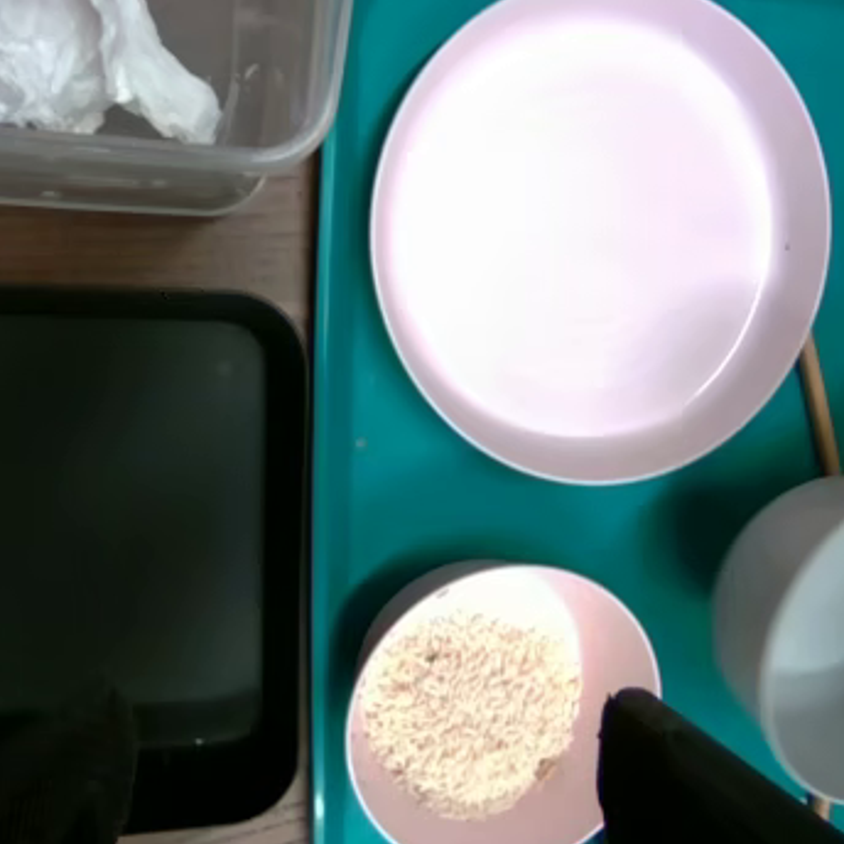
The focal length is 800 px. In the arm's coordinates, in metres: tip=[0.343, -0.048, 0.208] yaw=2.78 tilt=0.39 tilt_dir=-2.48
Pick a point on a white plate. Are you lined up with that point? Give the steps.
White plate: pixel (599, 241)
Where the gripper would land: (250, 459)
Offset right in the image ≈ 0.138 m
Offset up in the image ≈ 0.084 m
Image right, in the arm's axes = (cos(yaw), sin(yaw)) = (cos(2.78), sin(2.78)) = (-0.935, 0.354)
Image up, in the arm's axes = (-sin(yaw), cos(yaw)) = (-0.354, -0.935)
Move = offset right · image right + offset up · image up = 0.138 · (-0.935, 0.354) + 0.084 · (-0.354, -0.935) = (-0.159, -0.030) m
New position = tip + move = (0.343, -0.048) + (-0.159, -0.030) = (0.184, -0.078) m
Distance to move = √((-0.159)² + (-0.030)²) = 0.162 m
Lined up (within 0.02 m)? 0.162 ≥ 0.02, so no
